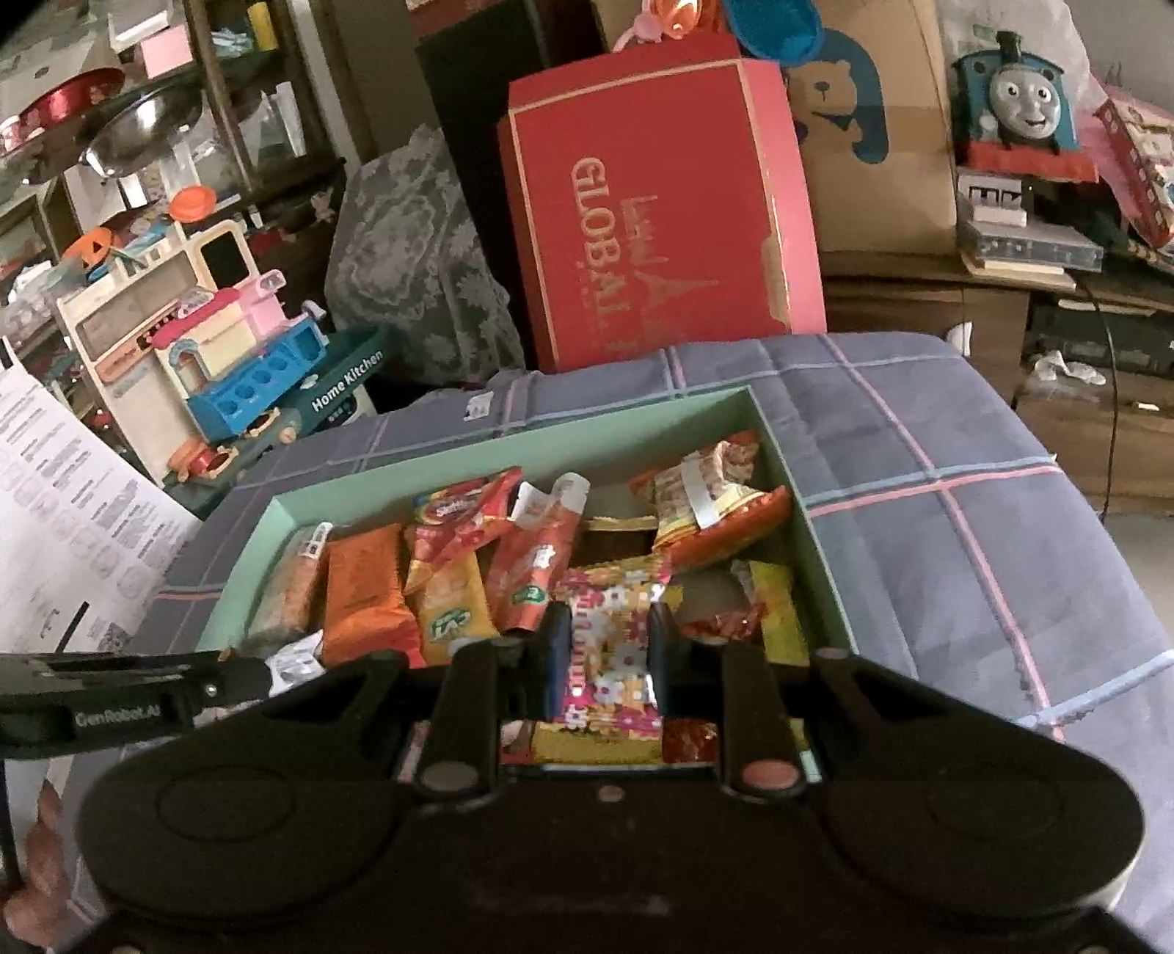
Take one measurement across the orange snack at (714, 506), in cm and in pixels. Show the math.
True size: about 6.2 cm
Edges: (690, 453), (736, 553)
Apparent size = sqrt((736 - 690)^2 + (553 - 453)^2) = 110 px
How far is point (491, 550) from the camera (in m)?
0.365
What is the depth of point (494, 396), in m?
0.542
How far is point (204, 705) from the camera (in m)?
0.139
